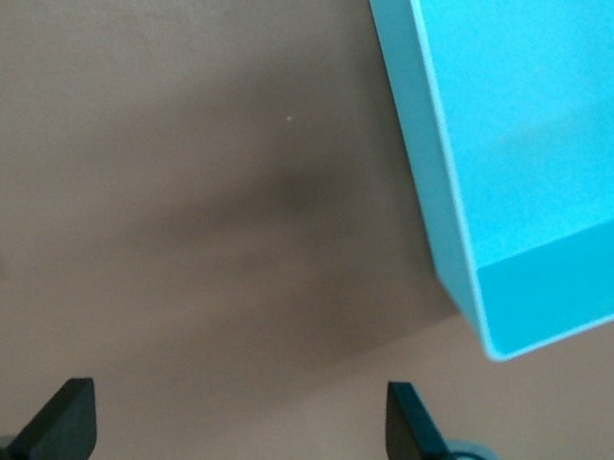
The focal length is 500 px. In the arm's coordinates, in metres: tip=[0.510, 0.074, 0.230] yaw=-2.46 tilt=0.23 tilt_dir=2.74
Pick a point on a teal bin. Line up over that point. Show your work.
Teal bin: pixel (529, 19)
Spot straight below the gripper: (227, 197)
Gap right in the image ≈ 0.227 m
Gap up in the image ≈ 0.129 m
Image right, in the arm's axes = (cos(yaw), sin(yaw)) = (cos(-2.46), sin(-2.46)) = (-0.777, -0.630)
Image up, in the arm's axes = (-sin(yaw), cos(yaw)) = (0.630, -0.777)
Move = gap right × image right + gap up × image up = 0.227 × (-0.777, -0.630) + 0.129 × (0.630, -0.777) = (-0.095, -0.243) m
New position = tip + move = (0.510, 0.074) + (-0.095, -0.243) = (0.415, -0.169) m
Length of the move = √((-0.095)² + (-0.243)²) = 0.261 m
Lined up before moving (within 0.02 m)? 0.261 ≥ 0.02, so no
